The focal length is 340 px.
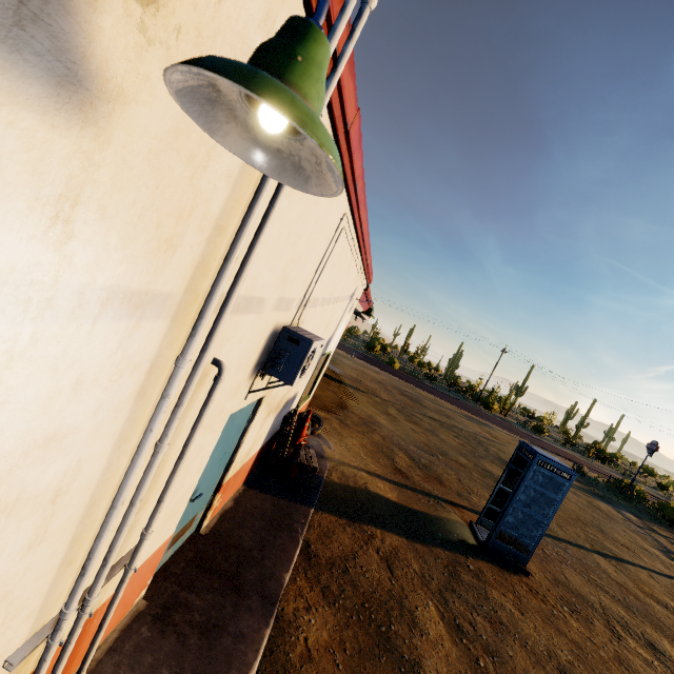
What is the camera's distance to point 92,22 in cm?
83

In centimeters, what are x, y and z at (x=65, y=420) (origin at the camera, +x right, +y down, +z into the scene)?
(-110, 34, 137)

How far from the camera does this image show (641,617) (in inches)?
341

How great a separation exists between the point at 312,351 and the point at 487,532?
812 centimetres

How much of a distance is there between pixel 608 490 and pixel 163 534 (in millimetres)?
30896

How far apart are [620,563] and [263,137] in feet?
55.3

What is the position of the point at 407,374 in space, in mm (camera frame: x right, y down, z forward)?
(8611, 4597, 41438)

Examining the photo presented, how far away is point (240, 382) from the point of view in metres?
3.28

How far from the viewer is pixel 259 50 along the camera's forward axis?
2.46 feet

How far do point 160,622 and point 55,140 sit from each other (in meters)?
4.39

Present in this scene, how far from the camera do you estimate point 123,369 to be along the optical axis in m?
1.56

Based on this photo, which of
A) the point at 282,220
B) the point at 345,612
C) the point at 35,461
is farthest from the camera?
the point at 345,612

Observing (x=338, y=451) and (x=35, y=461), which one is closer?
(x=35, y=461)

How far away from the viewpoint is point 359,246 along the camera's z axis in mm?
5832

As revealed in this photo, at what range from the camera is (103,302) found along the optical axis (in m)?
1.27

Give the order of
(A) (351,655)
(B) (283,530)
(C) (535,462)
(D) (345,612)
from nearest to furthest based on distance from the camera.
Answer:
(A) (351,655), (D) (345,612), (B) (283,530), (C) (535,462)

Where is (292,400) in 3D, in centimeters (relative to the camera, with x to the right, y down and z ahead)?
(-95, 135, 714)

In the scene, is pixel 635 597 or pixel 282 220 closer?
pixel 282 220

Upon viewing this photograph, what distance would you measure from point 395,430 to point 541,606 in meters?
8.46

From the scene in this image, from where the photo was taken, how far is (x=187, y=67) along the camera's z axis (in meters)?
0.64

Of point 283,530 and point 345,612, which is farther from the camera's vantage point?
point 283,530

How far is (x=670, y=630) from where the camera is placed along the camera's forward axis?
869 centimetres

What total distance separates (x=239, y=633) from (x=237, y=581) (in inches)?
24.9
